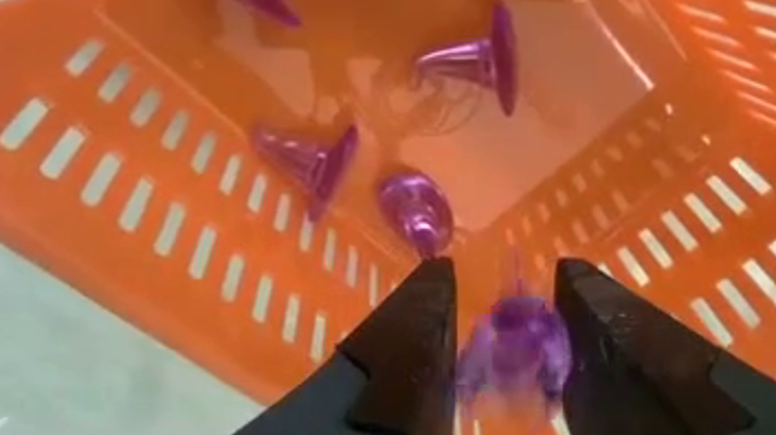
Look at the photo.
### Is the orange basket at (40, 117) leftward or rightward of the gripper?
left

